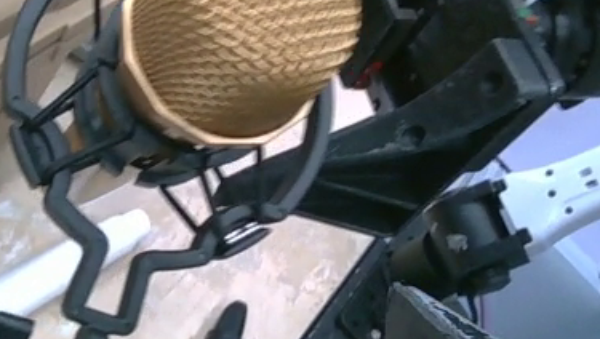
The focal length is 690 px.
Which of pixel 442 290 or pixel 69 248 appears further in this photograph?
pixel 442 290

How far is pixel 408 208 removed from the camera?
0.923 feet

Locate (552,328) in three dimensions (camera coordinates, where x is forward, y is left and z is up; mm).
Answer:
(801, -280, -179)

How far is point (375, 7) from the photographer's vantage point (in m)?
0.303

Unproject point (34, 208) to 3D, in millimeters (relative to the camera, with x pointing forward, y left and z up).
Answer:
(508, 205, -30)

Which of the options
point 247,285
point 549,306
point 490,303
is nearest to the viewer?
point 247,285

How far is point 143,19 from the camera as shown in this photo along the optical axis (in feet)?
0.459

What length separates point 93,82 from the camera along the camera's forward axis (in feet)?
0.549

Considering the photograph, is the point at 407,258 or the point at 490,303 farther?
the point at 490,303

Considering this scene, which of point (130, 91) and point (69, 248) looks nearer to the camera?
point (130, 91)

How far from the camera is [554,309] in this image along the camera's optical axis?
2.693 feet

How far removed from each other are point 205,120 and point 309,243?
517mm

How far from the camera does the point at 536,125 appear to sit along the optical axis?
0.864 m

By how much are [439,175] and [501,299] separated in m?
0.556

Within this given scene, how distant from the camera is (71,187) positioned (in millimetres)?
177

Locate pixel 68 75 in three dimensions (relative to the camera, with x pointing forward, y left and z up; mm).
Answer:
(585, 204, 82)

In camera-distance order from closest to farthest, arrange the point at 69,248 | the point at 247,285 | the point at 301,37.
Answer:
1. the point at 301,37
2. the point at 69,248
3. the point at 247,285

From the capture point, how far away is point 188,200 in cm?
59.7

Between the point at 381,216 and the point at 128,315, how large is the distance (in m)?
0.139

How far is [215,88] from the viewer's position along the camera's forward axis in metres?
0.138

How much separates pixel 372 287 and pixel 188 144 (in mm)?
518

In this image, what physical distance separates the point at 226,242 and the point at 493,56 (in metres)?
0.107

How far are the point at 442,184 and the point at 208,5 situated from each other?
15.8 centimetres
